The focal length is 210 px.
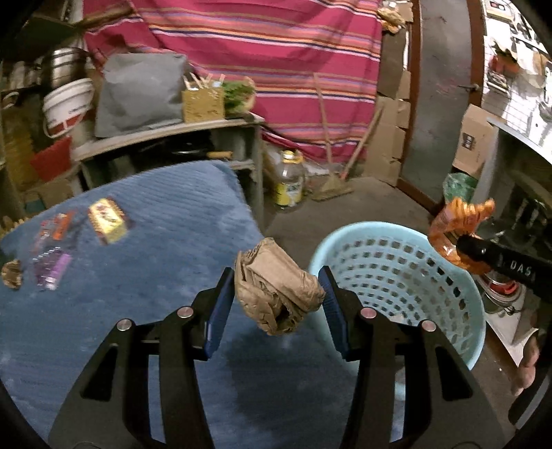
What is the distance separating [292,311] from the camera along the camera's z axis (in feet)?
0.326

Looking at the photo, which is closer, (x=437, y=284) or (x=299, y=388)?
(x=299, y=388)

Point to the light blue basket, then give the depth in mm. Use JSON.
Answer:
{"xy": [397, 248], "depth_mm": 299}

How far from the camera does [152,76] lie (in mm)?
557

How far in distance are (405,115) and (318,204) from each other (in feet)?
3.162

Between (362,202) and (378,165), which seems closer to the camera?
(362,202)

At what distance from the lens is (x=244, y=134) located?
78.8cm

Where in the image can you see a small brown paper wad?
(12, 273)

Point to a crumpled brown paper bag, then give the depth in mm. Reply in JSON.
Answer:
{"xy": [276, 294], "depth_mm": 103}

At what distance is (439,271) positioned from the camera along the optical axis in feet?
0.830

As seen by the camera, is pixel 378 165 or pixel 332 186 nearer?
pixel 332 186

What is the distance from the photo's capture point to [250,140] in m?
0.796

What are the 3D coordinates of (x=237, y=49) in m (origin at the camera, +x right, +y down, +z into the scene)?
(-0.198, -0.873, 0.822)

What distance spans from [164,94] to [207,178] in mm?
523

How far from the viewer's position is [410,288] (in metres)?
0.301

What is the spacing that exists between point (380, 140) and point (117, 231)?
1.703 metres

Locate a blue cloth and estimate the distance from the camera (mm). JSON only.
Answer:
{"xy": [138, 294], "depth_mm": 186}

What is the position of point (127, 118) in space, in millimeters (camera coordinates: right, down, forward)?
(-598, -409, 634)

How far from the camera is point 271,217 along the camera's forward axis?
1154 millimetres

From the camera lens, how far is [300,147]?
1300 millimetres

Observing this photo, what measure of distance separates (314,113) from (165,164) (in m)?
0.927

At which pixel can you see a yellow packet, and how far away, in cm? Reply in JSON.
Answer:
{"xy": [107, 221], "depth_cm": 25.5}
